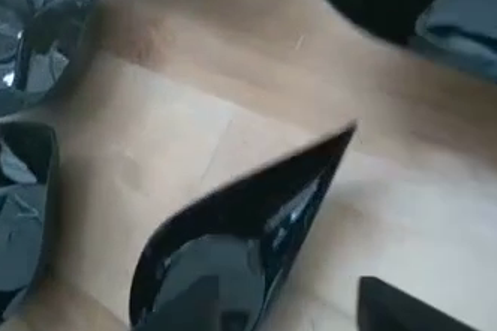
Right now, the teardrop plate seen at x=228, y=247 is 1.1 in from the gripper tips.
